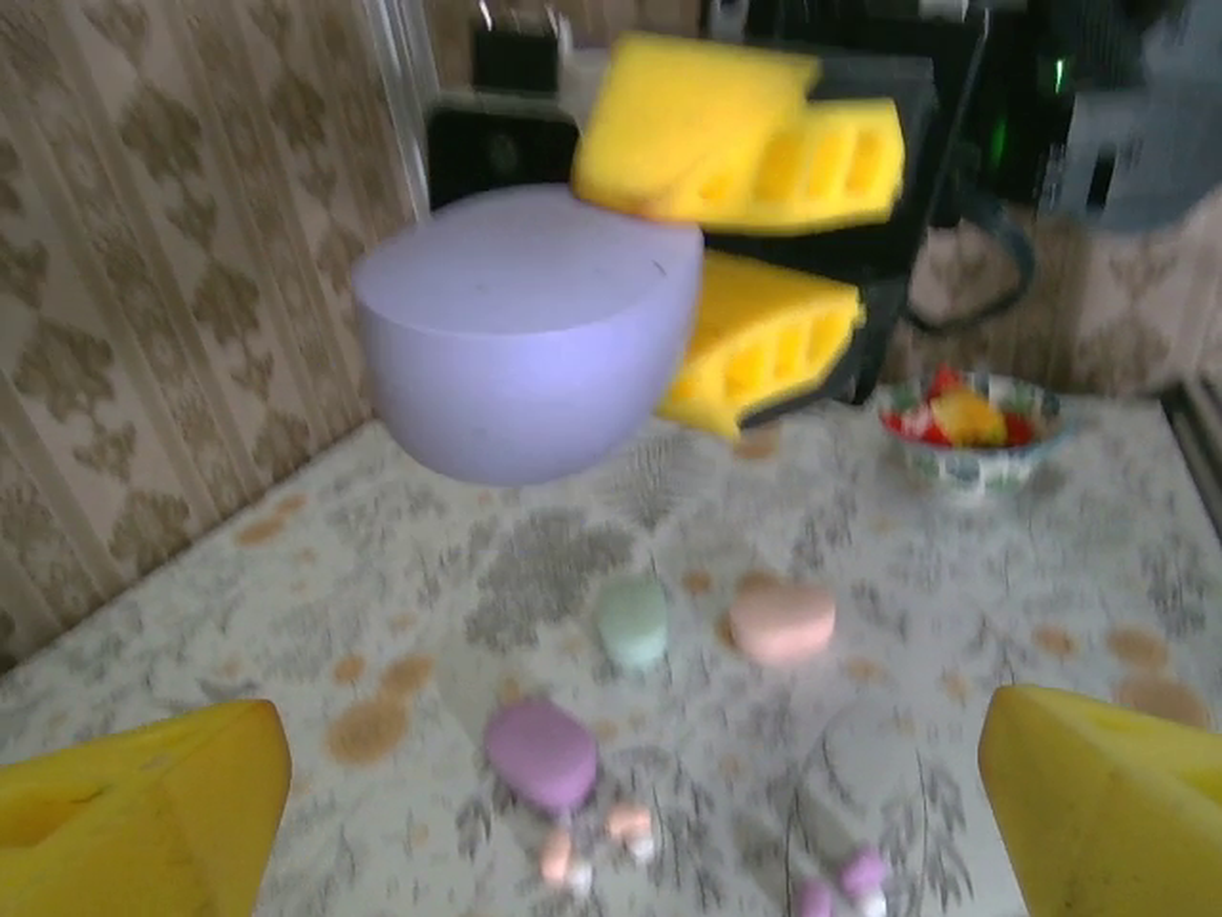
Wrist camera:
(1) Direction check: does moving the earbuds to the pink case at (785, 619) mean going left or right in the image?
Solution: right
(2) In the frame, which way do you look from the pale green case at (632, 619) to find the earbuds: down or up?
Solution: down
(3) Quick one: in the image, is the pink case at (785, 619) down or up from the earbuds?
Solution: up
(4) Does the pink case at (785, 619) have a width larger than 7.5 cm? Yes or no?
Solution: No
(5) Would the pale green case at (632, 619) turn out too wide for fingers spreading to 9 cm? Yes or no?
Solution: No
